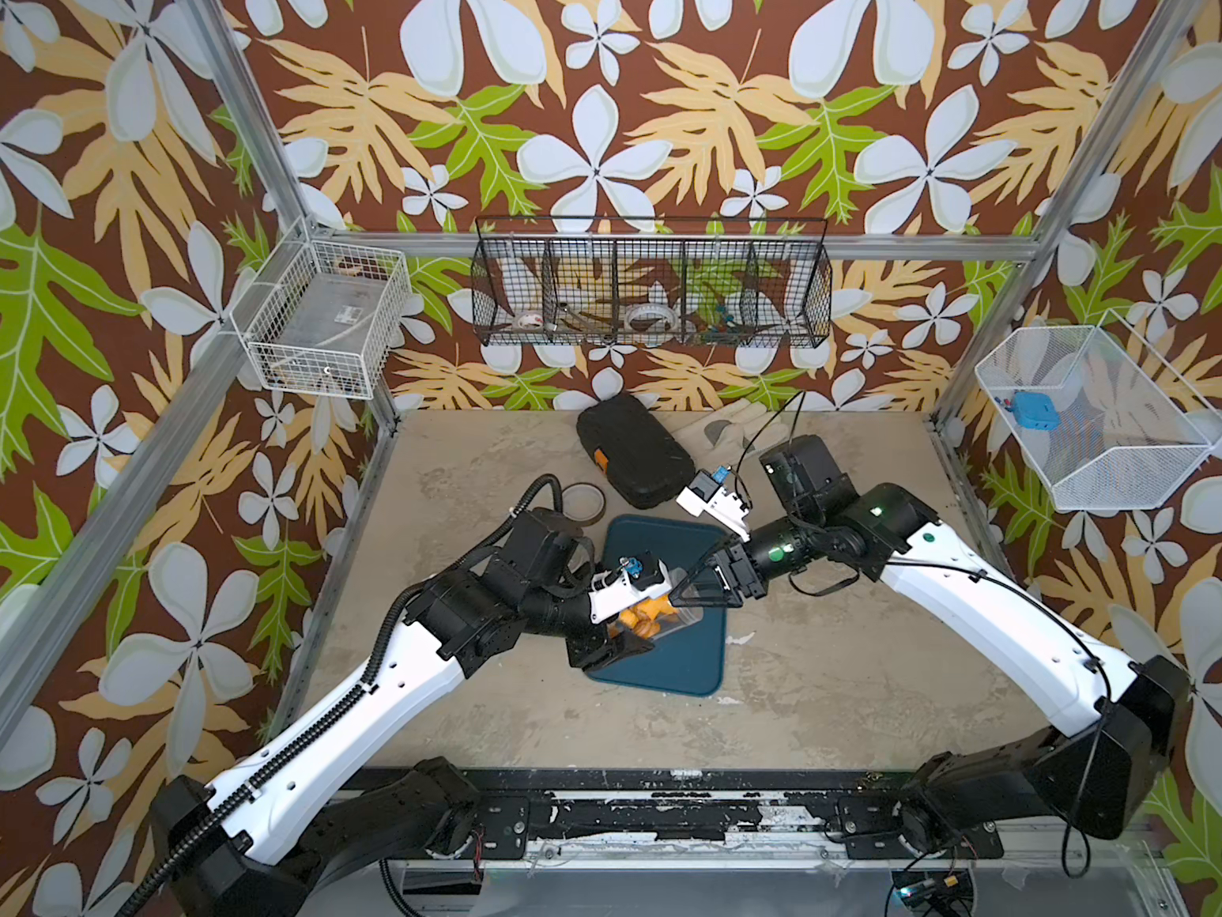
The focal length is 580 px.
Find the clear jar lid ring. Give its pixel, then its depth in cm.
(583, 501), 109.2 cm
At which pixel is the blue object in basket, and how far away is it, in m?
(1030, 409), 0.877 m
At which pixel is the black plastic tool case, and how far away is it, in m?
(627, 443), 1.103 m
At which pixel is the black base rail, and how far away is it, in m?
(506, 814), 0.765 m
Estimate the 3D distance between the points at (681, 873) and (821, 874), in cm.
17.8
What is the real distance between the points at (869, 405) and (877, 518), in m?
0.811
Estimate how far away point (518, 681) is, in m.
0.880
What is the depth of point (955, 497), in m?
1.134
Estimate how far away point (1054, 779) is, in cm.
44.9
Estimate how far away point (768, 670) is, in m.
0.898
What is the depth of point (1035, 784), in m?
0.472
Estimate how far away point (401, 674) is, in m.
0.463
